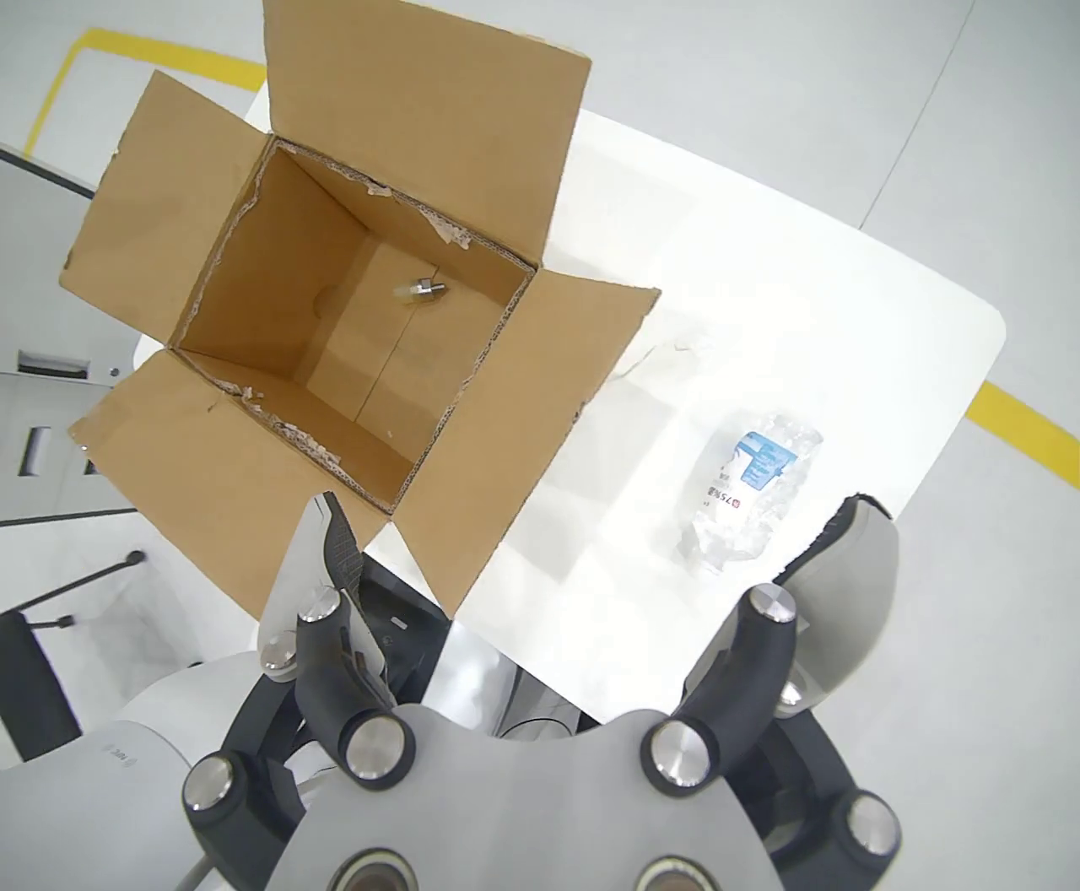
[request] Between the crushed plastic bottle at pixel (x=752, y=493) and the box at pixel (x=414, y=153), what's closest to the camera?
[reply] the box
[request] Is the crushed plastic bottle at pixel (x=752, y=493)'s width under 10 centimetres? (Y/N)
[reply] Y
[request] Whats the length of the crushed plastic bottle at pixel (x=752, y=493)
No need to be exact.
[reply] roughly 16 centimetres
